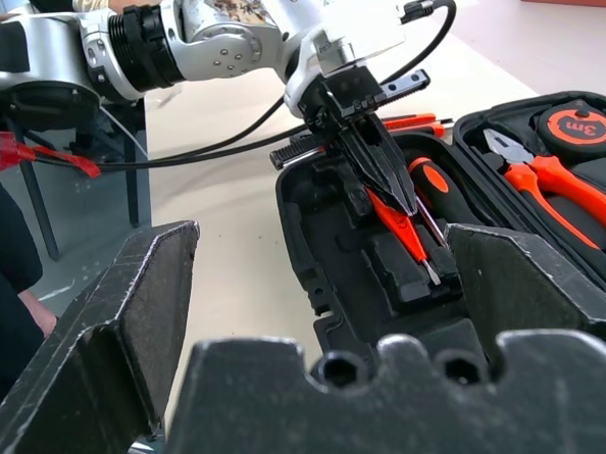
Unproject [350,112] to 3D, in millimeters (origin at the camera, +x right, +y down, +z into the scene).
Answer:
(30, -72, 252)

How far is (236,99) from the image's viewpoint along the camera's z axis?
0.458 meters

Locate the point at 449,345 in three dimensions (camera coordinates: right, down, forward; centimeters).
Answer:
(7.8, 6.3, 21.6)

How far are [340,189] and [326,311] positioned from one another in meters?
0.110

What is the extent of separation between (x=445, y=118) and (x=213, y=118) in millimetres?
238

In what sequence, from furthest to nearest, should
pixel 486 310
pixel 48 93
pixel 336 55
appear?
1. pixel 48 93
2. pixel 336 55
3. pixel 486 310

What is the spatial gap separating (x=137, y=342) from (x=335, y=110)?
221mm

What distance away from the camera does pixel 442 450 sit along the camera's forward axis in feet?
0.131

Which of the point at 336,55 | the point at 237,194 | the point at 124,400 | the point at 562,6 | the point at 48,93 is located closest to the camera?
the point at 124,400

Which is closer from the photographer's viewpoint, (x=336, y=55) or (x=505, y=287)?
(x=505, y=287)

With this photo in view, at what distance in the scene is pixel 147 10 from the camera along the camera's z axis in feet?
0.948

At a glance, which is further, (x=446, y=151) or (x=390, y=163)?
(x=446, y=151)

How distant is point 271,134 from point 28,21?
21.2 cm

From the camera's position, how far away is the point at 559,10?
0.532m

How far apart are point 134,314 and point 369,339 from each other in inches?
7.55

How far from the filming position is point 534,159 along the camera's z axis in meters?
0.297

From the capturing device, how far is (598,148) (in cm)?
29.6

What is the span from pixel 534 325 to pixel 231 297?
229 mm

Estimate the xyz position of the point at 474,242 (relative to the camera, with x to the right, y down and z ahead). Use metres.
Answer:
(0.038, 0.003, 0.091)

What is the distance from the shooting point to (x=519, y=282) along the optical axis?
2.88 inches

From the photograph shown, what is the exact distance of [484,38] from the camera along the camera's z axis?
499mm

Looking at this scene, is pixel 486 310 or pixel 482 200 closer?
pixel 486 310

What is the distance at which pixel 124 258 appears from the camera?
2.75 inches
